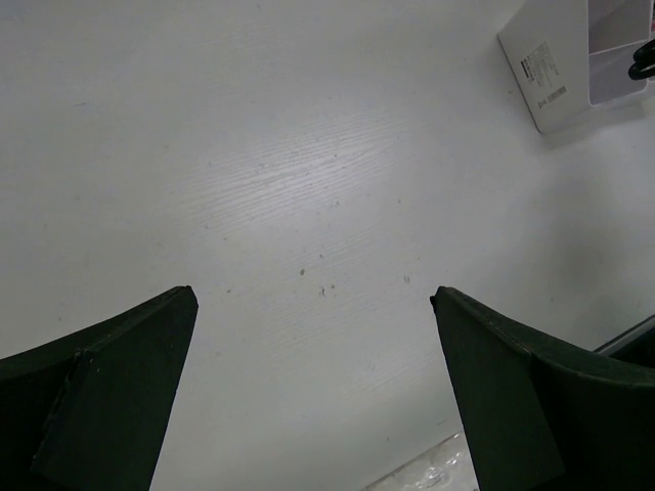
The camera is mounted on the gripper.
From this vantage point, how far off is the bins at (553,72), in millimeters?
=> 440 mm.
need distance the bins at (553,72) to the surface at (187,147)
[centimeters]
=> 40.0 cm.
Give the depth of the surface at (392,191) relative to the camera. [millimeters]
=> 422 mm.
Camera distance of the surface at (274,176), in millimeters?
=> 393 mm.
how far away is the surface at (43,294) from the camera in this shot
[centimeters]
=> 32.8 cm.
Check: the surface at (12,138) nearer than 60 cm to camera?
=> Yes.
